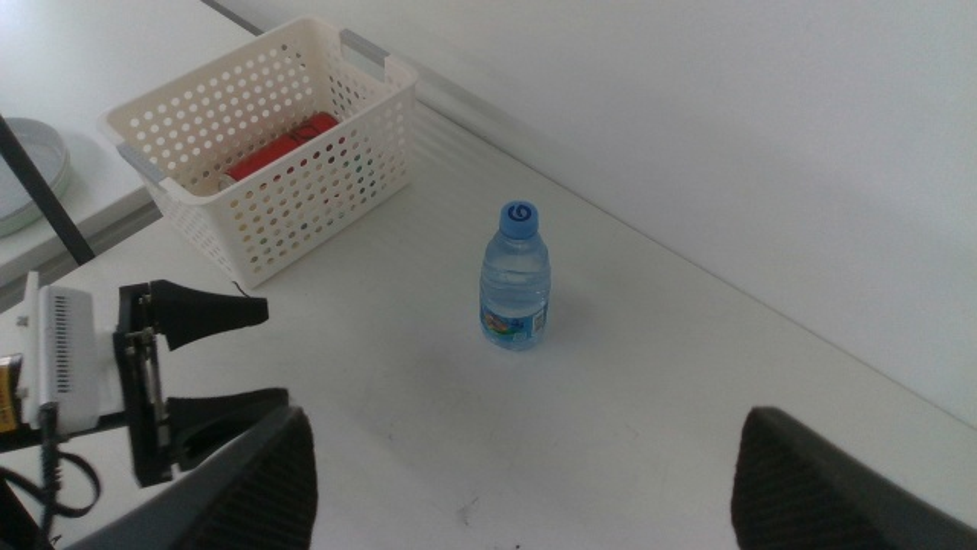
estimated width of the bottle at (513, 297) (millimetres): 60
